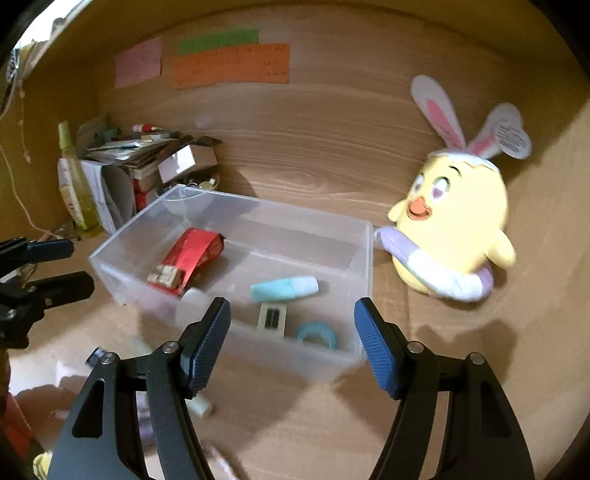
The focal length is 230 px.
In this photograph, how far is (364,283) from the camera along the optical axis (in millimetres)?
185

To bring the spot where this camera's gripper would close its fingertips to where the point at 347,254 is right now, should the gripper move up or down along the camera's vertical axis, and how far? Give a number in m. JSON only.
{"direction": "up", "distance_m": 0.025}

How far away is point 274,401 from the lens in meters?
0.159

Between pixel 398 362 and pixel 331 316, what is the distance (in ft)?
0.564

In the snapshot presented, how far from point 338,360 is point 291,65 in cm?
34.5

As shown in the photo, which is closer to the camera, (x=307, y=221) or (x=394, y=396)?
(x=394, y=396)

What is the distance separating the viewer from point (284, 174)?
354 mm

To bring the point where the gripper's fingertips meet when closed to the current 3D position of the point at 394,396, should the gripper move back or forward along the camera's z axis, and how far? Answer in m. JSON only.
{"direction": "back", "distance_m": 0.072}

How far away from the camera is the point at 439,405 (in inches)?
5.65

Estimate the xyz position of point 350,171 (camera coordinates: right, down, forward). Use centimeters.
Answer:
(9.1, -11.2, 32.5)

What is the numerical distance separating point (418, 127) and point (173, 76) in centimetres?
40.6

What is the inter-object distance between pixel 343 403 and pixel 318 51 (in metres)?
0.405

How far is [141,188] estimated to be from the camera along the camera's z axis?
0.996 feet

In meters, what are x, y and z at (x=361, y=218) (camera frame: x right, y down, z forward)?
(0.117, -0.045, 0.365)

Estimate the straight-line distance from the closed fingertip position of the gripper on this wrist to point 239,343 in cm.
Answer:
6.2

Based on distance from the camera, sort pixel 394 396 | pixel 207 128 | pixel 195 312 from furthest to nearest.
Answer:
pixel 207 128 > pixel 195 312 > pixel 394 396

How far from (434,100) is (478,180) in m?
0.122

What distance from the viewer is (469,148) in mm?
192

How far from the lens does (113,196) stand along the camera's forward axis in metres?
0.266

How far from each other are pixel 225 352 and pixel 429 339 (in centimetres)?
21.7

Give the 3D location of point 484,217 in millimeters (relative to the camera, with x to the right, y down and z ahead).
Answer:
(188, -27, 161)

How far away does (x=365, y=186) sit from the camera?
332 millimetres

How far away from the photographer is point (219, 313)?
0.095 m

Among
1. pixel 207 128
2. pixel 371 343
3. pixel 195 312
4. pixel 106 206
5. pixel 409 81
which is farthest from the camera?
pixel 207 128

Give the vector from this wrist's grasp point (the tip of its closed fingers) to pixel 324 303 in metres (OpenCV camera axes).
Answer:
(0.036, 0.028, 0.116)

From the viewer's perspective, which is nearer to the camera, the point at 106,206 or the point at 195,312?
the point at 195,312

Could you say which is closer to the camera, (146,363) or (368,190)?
(146,363)
